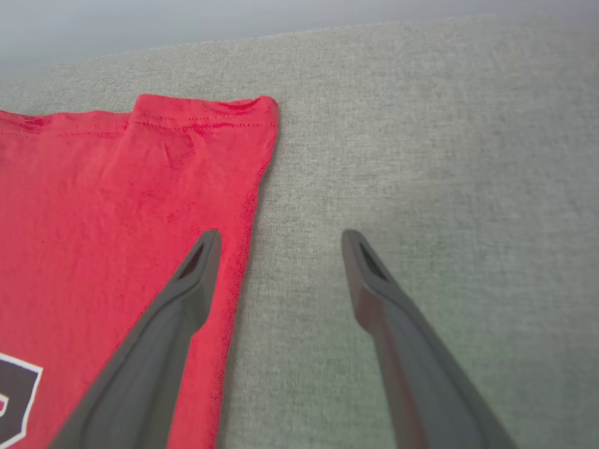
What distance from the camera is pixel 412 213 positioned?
0.138 m

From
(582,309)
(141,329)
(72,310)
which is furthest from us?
(72,310)

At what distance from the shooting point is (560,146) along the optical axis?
0.139 m

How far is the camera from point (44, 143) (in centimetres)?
18.9

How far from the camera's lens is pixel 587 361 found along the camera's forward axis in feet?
0.373

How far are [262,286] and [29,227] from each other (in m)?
0.148

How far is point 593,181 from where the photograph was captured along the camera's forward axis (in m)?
0.132

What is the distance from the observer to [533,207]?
0.433ft

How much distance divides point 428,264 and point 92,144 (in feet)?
0.667

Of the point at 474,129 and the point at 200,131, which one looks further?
the point at 200,131

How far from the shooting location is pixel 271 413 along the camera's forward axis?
0.396 ft

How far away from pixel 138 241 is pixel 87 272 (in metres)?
0.032

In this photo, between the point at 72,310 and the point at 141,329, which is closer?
the point at 141,329

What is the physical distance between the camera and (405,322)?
0.075m

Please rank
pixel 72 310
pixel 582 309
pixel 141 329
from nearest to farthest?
pixel 141 329
pixel 582 309
pixel 72 310

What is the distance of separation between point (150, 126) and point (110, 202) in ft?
0.165

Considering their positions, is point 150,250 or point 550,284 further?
point 150,250

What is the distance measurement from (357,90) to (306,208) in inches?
2.92

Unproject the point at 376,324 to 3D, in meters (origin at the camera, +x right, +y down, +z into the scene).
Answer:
(0.020, 0.027, 0.082)

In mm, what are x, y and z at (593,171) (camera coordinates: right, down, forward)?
(127, -23, 134)

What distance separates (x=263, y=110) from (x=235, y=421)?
151 millimetres

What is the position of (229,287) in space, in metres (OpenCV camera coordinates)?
(-0.032, 0.029, 0.137)

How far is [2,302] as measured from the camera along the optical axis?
5.97 inches
